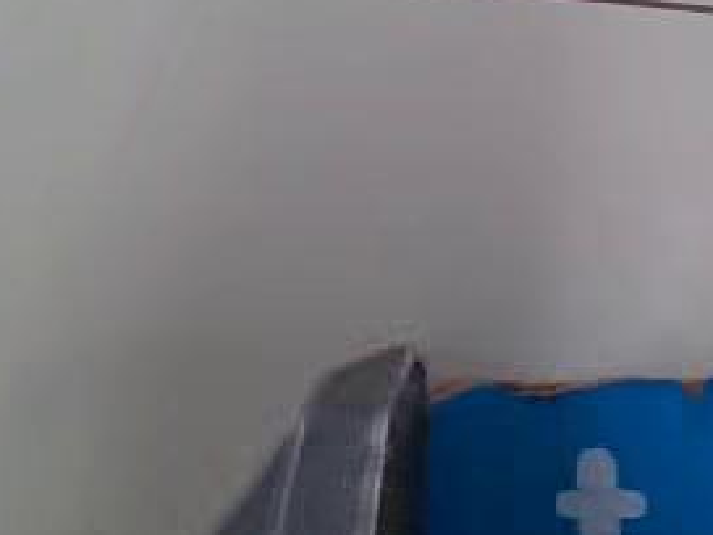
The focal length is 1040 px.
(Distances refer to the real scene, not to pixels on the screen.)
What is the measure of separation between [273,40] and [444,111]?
2.4 cm

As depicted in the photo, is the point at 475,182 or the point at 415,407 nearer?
the point at 415,407

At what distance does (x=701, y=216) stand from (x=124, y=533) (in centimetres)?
6.9

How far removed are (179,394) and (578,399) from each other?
4.1 cm

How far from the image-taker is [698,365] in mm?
104

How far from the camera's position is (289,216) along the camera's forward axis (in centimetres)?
11.7

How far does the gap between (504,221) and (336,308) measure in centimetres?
2.1

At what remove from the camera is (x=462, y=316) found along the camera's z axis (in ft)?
0.36

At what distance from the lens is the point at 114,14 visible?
0.14 meters

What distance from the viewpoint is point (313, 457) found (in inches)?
2.92

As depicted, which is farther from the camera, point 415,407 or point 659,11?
point 659,11

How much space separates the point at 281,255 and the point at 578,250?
3.2cm

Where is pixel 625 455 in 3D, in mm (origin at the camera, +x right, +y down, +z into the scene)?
(24, 16, 89)

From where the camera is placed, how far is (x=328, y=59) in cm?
12.8

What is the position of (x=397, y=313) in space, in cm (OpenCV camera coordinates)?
(0.4, 0.5, 11.0)

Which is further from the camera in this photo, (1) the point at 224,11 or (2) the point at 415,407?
(1) the point at 224,11

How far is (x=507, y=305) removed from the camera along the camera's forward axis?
10.9 centimetres

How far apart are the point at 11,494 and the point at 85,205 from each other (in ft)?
0.11

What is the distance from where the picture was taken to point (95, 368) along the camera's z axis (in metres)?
0.11

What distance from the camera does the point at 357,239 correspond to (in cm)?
11.5

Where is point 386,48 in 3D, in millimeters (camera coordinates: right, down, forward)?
(4, -27, 128)
